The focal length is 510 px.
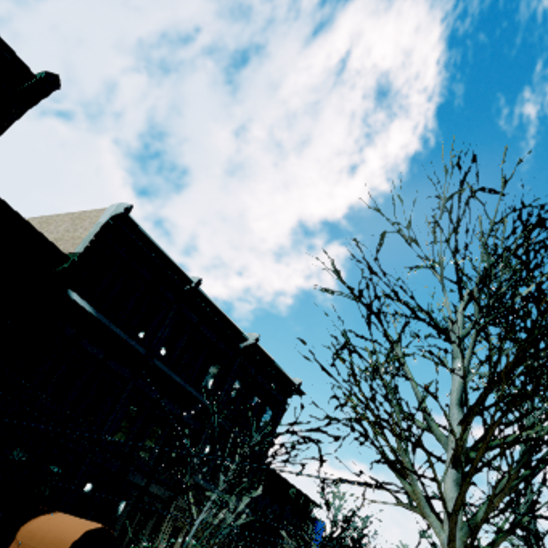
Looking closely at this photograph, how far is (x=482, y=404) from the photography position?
602 cm

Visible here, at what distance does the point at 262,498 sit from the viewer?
99.5 ft

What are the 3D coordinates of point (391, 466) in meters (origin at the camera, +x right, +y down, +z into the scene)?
(1.62, 2.49, 6.99)

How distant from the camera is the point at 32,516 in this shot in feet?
60.9

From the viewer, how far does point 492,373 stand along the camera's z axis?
20.5 ft

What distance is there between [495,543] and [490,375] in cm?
196

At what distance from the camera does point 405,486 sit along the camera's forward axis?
6.71 metres

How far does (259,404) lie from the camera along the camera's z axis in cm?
2975

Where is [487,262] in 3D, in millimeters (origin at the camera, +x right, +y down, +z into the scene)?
(2964, -164, 6711)

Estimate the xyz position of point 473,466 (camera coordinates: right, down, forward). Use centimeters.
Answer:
(214, 200, 544)

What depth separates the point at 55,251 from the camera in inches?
763

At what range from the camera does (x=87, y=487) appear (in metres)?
22.0

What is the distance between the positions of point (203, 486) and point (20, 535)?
358 inches

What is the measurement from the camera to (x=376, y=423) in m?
6.27
